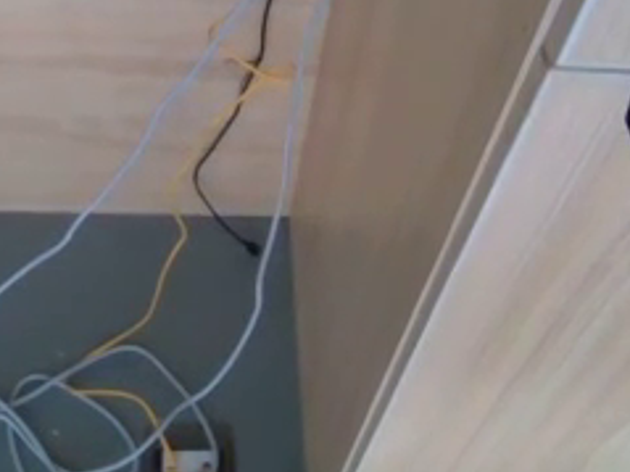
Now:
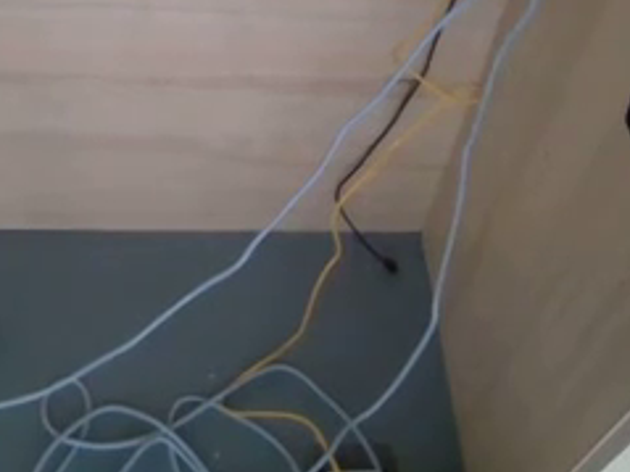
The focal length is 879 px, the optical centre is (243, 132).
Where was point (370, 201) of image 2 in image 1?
[221, 185]
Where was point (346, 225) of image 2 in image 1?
[205, 209]
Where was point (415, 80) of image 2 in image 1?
[248, 62]
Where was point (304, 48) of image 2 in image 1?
[138, 26]
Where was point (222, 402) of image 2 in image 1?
[66, 380]
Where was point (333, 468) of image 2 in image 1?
[164, 446]
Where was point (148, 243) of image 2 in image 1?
[14, 223]
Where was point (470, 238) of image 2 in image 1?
[310, 220]
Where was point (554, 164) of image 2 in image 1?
[352, 141]
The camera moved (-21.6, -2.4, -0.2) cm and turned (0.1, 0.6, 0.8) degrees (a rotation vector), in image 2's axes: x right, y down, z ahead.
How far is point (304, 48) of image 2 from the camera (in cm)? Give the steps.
In image 1: (138, 26)
Lens distortion: small
With the camera's turn undone = (138, 26) rotated by (-0.1, -0.6, -0.8) degrees = (127, 29)
Shift in x = 127 - 304 = -177 px
Pixels from centre = 127 - 243 = -116 px
Depth = (focal length * move right - pixels from centre * move ahead) / shift = (879 * (-21.6) - (-116) * (-0.2)) / (-177) = (-18986.4 - 23.2) / (-177) = -19009.6 / (-177) = 107.4 cm
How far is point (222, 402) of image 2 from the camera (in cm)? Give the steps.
In image 1: (66, 380)
Lens distortion: small
With the camera's turn undone = (66, 380) rotated by (-0.1, -0.6, -0.8) degrees = (60, 385)
Shift in x = 60 - 222 = -162 px
Pixels from centre = 60 - 243 = -183 px
Depth = (focal length * move right - pixels from centre * move ahead) / shift = (879 * (-21.6) - (-183) * (-0.2)) / (-162) = (-18986.4 - 36.6) / (-162) = -19023 / (-162) = 117.4 cm
